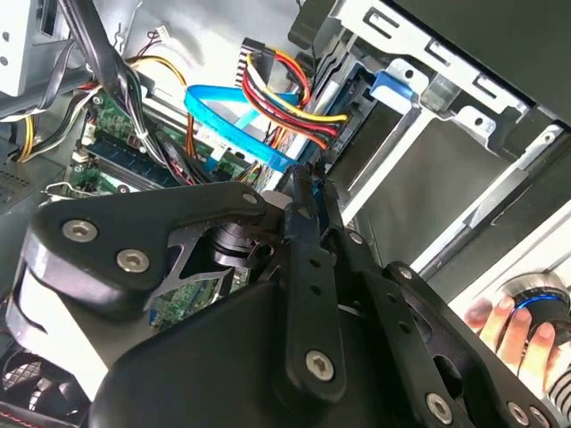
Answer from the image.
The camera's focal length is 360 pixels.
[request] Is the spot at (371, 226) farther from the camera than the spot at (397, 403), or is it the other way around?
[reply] the spot at (371, 226)
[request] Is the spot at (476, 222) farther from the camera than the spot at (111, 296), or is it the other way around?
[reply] the spot at (476, 222)
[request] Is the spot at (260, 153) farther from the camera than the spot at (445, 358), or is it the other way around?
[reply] the spot at (260, 153)
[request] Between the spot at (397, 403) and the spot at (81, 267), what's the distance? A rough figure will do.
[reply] roughly 6 centimeters
